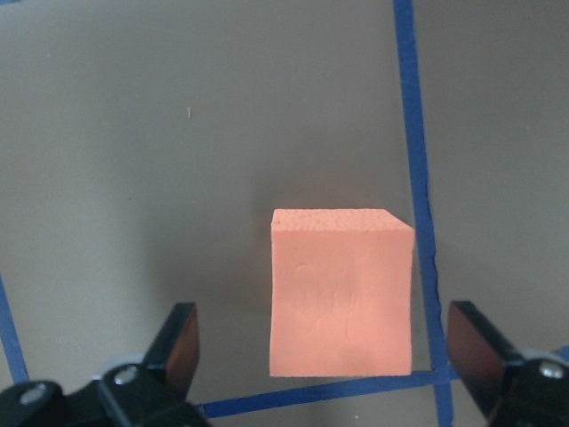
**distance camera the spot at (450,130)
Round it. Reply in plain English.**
22 cm, roughly.

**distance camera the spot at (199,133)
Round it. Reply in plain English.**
22 cm, roughly.

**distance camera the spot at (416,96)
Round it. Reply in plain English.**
22 cm, roughly.

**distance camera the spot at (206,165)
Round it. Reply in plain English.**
22 cm, roughly.

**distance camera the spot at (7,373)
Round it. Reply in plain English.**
24 cm, roughly.

